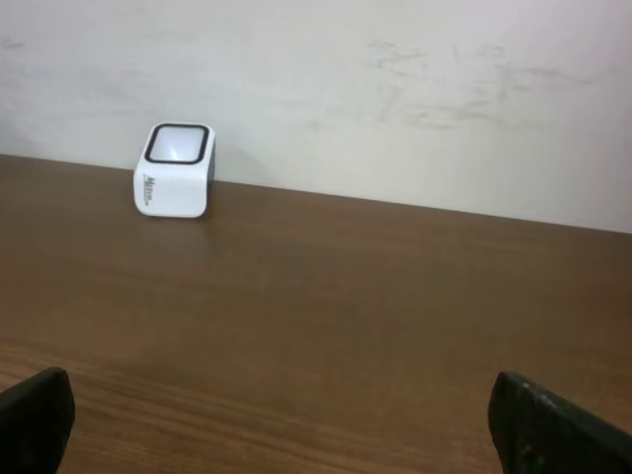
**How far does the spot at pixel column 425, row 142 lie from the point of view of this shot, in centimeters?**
58.8

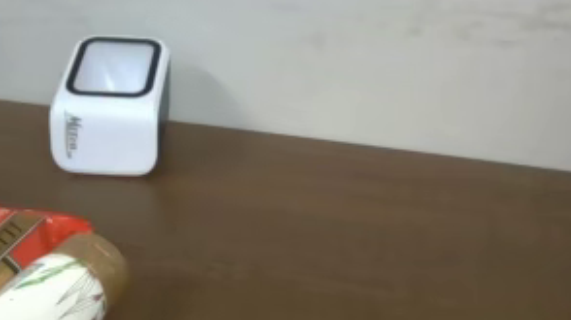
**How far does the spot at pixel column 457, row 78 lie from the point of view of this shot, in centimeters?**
59.6

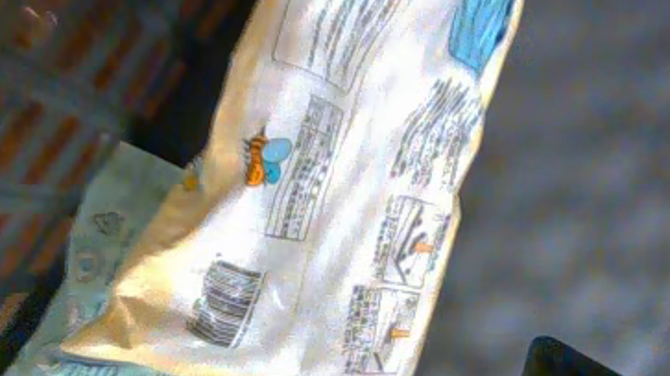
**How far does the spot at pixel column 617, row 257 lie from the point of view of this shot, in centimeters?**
25.3

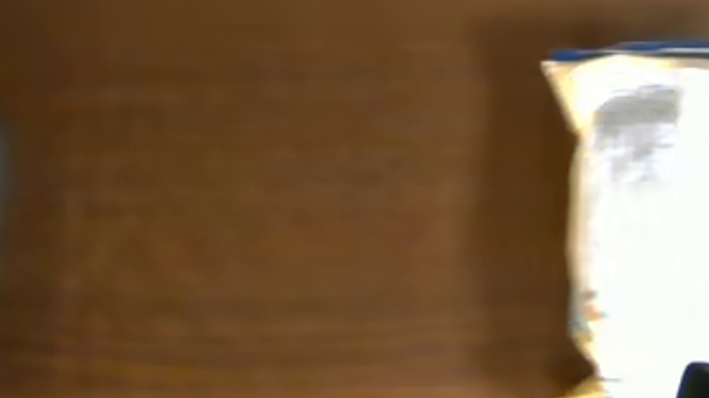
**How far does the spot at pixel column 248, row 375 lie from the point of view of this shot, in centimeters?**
36.3

